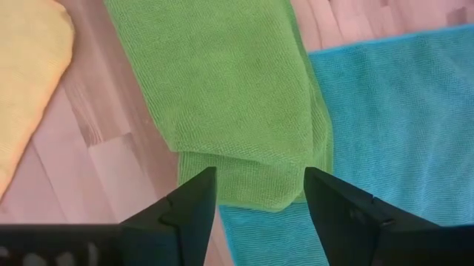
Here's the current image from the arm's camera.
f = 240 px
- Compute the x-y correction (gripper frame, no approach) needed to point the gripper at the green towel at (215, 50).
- Left by 2.9 centimetres, then up by 5.1 centimetres
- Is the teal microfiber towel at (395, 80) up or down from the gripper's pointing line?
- Up
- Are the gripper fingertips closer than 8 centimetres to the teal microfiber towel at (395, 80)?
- No
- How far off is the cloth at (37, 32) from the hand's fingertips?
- 23.7 centimetres
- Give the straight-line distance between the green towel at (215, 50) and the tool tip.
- 12.4 centimetres
